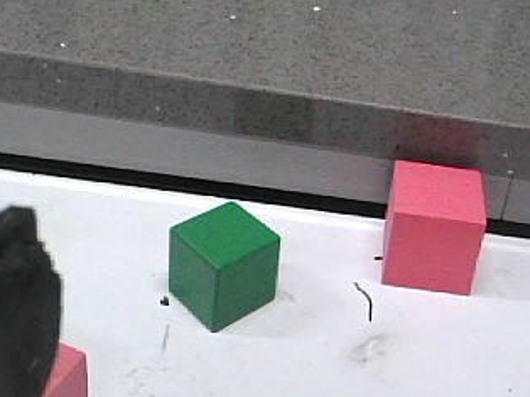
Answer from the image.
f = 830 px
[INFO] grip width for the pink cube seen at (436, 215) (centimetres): 6.0
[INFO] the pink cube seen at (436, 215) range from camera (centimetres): 51.8
